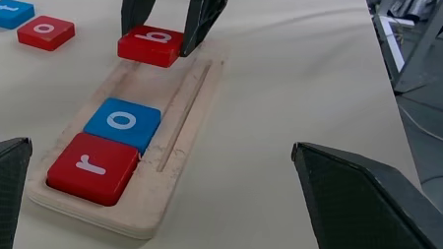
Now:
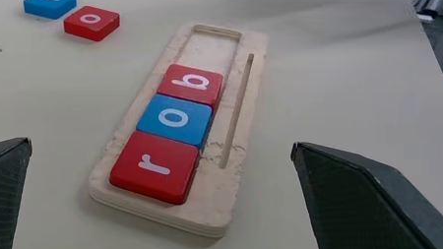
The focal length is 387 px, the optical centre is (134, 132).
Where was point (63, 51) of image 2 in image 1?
[18, 59]
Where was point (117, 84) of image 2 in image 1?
[67, 90]
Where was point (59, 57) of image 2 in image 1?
[13, 65]
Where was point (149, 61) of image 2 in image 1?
[101, 68]
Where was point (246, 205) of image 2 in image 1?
[181, 207]
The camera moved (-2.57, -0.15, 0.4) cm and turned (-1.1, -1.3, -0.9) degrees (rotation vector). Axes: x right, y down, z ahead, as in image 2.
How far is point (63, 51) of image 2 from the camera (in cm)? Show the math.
Same point in image 1: (18, 59)
Lens distortion: small
Corrected for the turn = (18, 59) rotated by (1.1, 1.3, 0.9) degrees = (28, 50)
Shift in x = 28 - 63 = -35 px
Pixels from centre = 28 - 134 = -106 px
Depth = (focal length * move right - pixels from centre * move ahead) / shift = (387 * (-2.57) - (-106) * 0.4) / (-35) = (-994.59 - (-42.4)) / (-35) = -952.19 / (-35) = 27.2 cm
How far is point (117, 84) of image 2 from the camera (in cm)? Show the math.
Same point in image 1: (67, 90)
Lens distortion: small
Corrected for the turn = (67, 90) rotated by (1.1, 1.3, 0.9) degrees = (77, 82)
Shift in x = 77 - 117 = -40 px
Pixels from centre = 77 - 134 = -57 px
Depth = (focal length * move right - pixels from centre * move ahead) / shift = (387 * (-2.57) - (-57) * 0.4) / (-40) = (-994.59 - (-22.8)) / (-40) = -971.79 / (-40) = 24.3 cm
